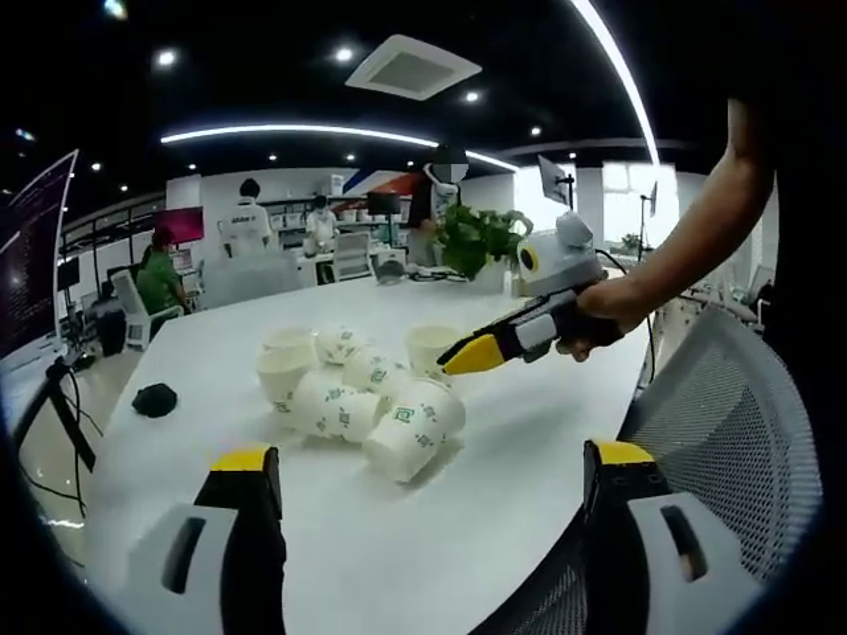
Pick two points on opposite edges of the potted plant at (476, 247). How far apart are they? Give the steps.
Actual span ≈ 24.2 cm
Endpoints: (471, 280), (482, 210)
Span in pixels = √((482 - 471)² + (280 - 210)²) = 71 px
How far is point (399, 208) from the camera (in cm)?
420.0
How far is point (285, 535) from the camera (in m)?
0.151
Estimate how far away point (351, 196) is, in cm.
528.7
